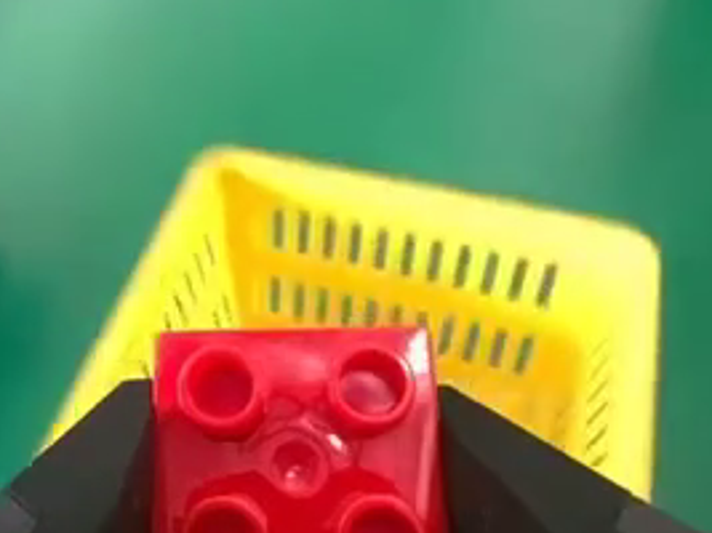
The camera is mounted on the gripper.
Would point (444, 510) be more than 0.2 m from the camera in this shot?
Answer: No
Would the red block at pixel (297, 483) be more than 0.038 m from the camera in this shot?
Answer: Yes
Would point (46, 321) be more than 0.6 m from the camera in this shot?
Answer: No
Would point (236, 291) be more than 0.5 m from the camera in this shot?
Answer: No
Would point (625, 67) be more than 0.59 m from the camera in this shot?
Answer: No
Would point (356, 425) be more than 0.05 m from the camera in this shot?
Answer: Yes
